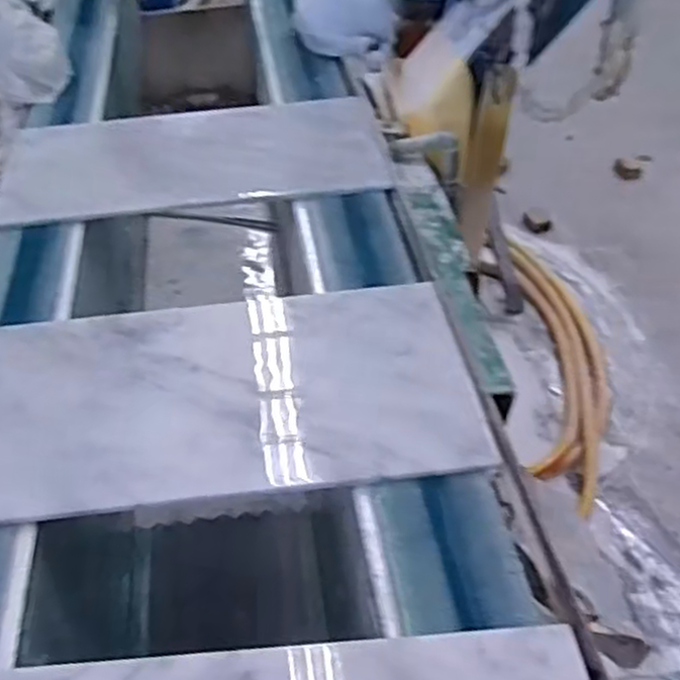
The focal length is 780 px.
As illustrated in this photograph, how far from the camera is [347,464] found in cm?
79.2

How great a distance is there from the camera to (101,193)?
1184 millimetres

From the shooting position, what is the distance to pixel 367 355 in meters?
0.909

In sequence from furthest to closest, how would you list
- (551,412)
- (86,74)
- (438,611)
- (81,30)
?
(551,412) > (81,30) > (86,74) > (438,611)

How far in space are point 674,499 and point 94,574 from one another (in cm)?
130.0

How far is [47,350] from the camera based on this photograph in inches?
36.16

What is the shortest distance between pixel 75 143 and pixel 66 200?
15.5 cm

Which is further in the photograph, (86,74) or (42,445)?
(86,74)

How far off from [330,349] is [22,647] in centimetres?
45.4

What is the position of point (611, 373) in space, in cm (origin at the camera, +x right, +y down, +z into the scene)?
(66.0, 9.3, 196.1)

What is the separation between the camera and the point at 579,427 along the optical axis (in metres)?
1.809

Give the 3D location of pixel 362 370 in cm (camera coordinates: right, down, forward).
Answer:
(2.3, 3.9, 88.9)

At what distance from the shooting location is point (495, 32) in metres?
1.340

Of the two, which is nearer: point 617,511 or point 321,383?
point 321,383

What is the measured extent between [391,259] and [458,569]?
47.5 centimetres

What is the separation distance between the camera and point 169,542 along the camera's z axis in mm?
1159

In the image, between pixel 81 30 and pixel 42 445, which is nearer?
pixel 42 445

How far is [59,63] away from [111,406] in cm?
90.3

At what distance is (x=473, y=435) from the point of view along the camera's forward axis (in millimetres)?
812

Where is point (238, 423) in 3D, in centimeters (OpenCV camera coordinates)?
(-10.8, 9.2, 81.1)

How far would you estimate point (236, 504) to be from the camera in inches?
51.37

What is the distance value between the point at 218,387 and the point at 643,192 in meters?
2.148

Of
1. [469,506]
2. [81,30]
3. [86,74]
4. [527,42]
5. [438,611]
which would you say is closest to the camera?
[438,611]
